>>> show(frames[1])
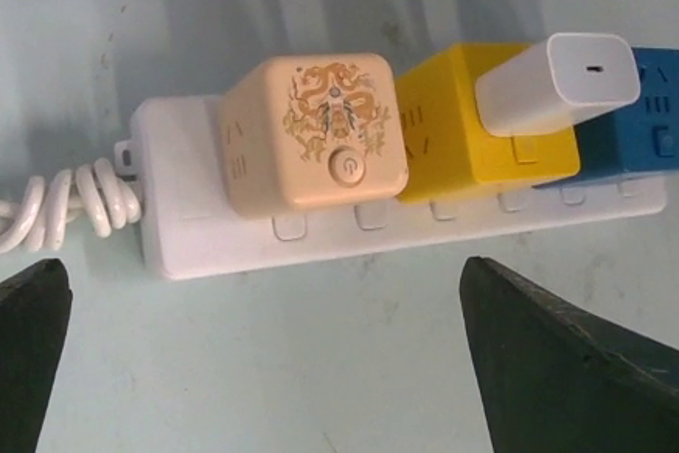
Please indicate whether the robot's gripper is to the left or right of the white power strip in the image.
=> Right.
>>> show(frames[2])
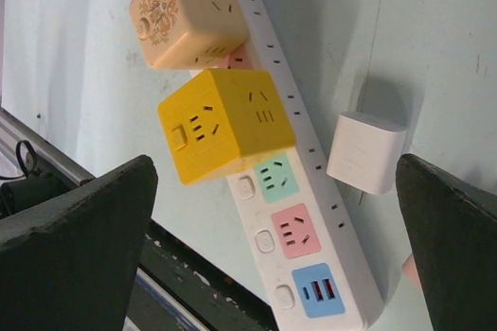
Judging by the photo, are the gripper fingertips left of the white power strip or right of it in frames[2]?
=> Left.
